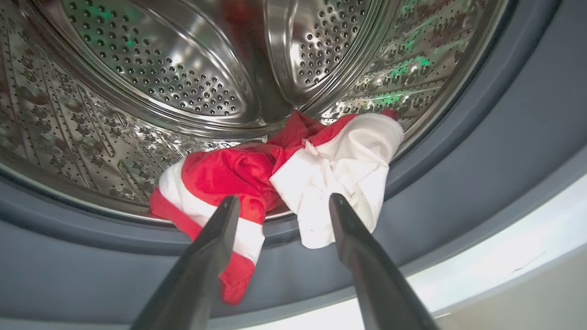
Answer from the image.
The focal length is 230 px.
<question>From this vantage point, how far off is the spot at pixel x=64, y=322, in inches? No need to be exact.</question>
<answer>Roughly 5 inches</answer>
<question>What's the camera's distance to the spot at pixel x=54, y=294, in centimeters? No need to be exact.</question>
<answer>Roughly 13 centimeters</answer>
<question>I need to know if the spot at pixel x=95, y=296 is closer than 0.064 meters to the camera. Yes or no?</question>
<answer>No</answer>
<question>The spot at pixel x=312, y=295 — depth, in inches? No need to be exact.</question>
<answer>Roughly 7 inches</answer>
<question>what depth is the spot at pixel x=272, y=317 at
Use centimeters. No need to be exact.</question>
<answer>Roughly 17 centimeters</answer>
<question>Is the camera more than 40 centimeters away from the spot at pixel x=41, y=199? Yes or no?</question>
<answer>No</answer>
